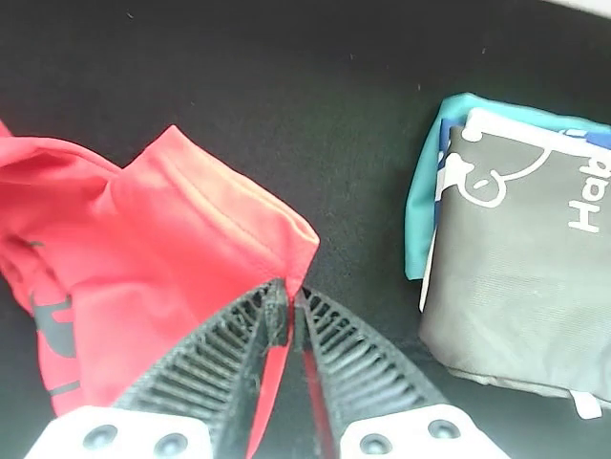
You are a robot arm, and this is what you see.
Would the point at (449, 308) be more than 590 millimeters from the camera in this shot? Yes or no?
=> no
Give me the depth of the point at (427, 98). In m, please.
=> Estimated at 0.332 meters.
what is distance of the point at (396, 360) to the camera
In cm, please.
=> It's roughly 9.7 centimeters from the lens.
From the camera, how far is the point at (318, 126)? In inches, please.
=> The depth is 12.8 inches.
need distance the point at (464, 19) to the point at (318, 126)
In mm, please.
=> ~145 millimeters
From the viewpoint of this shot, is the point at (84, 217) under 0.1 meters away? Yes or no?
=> no
